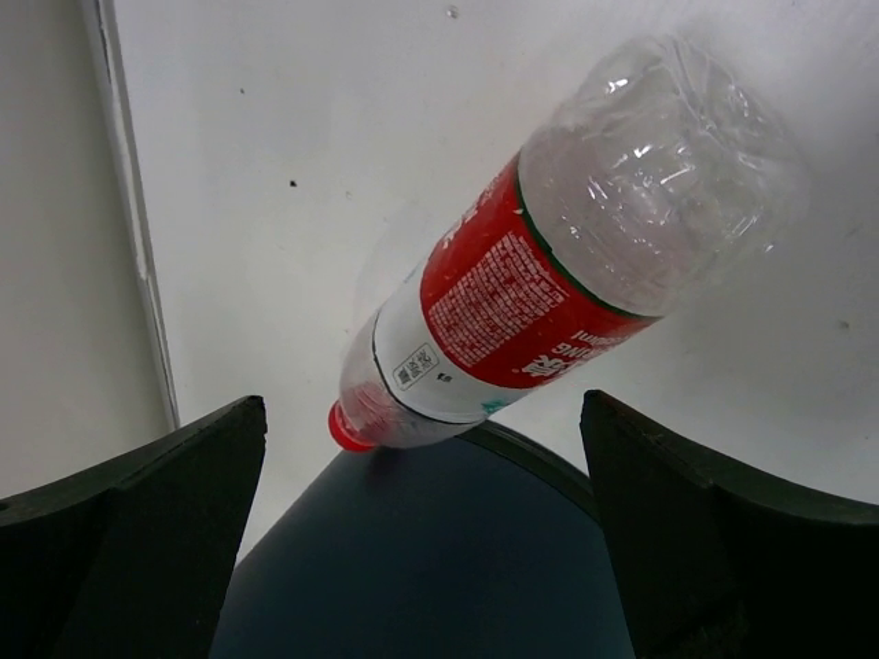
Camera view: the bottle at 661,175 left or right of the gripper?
right
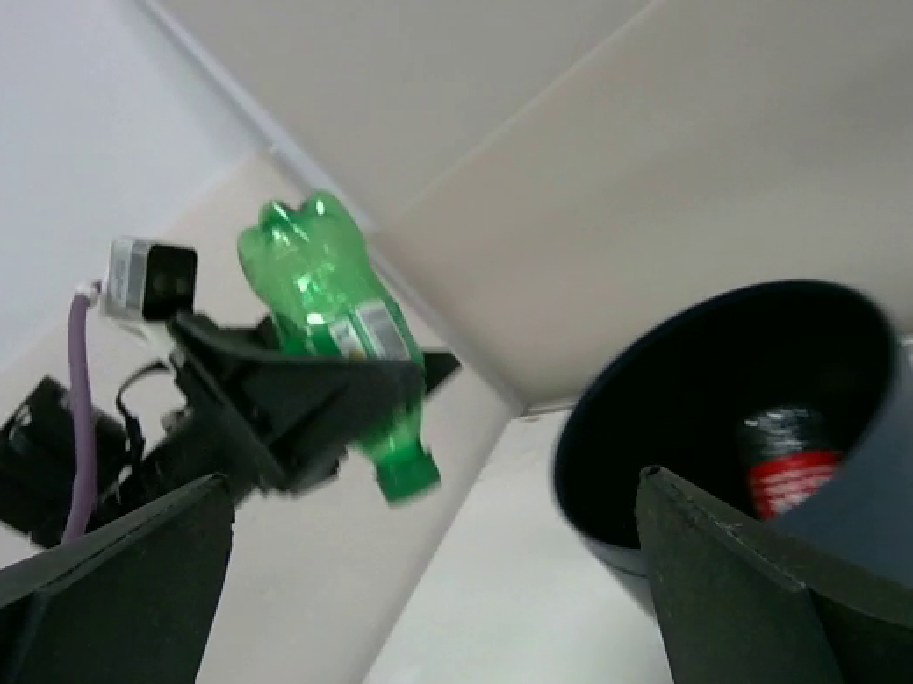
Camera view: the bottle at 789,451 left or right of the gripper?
right
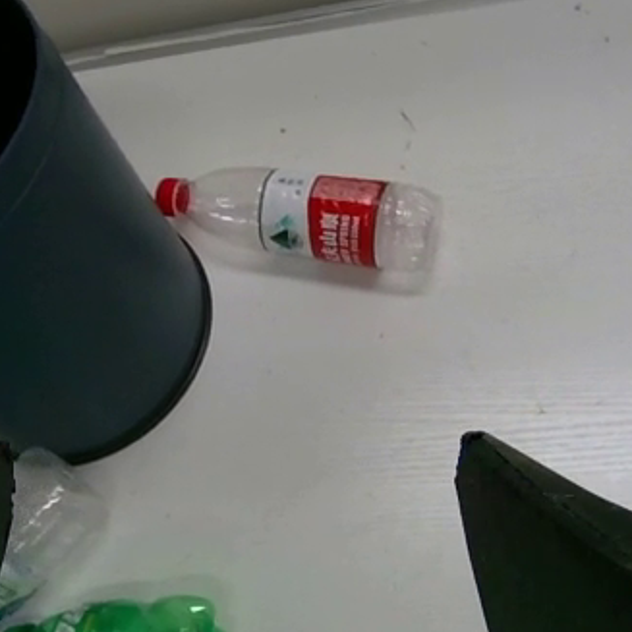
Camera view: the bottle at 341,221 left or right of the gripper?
right
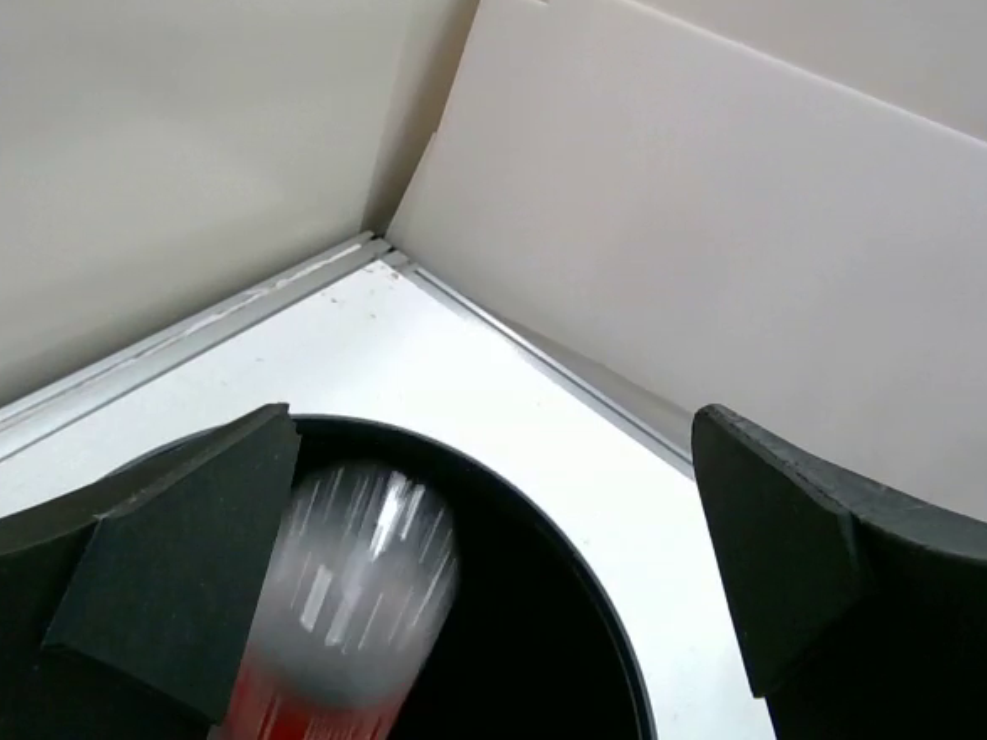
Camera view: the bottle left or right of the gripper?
left
